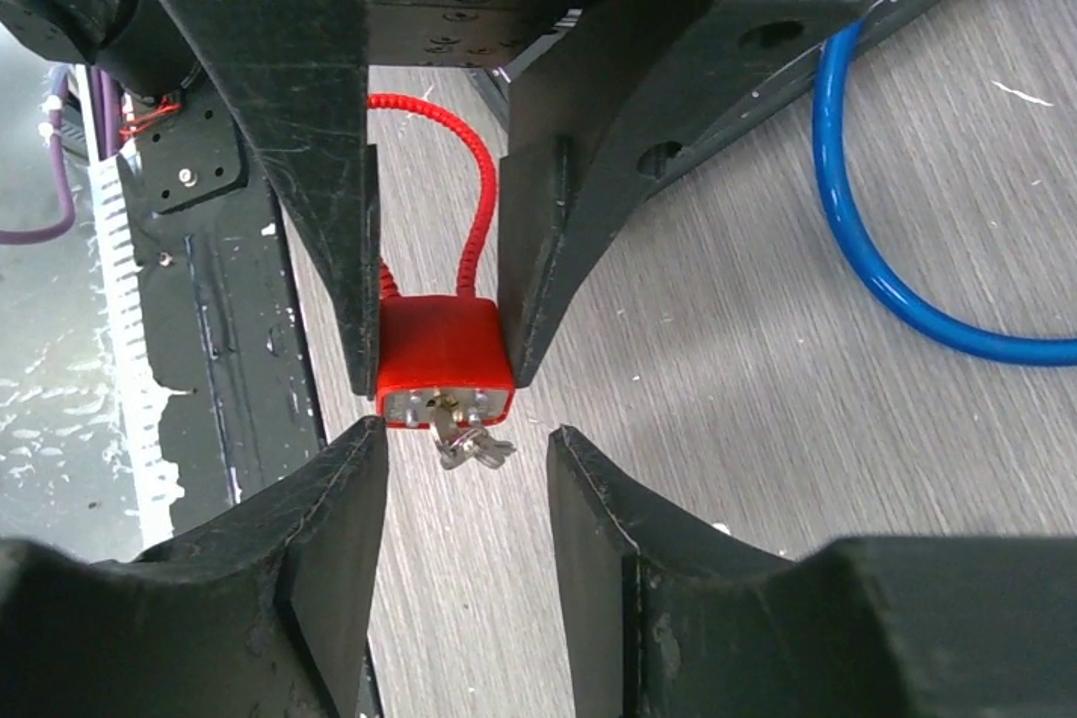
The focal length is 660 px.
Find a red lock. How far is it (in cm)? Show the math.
Position in the image: (441, 362)
Edge pixels: (379, 362), (508, 362)
Apparent span = 508 - 379 = 129 px
Actual span ~ 3.1 cm
Depth = focal length * actual span / apparent span = 660 * 3.1 / 129 = 15.9 cm
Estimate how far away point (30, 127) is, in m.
0.455
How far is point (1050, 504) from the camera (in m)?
0.275
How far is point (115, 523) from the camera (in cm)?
39.7
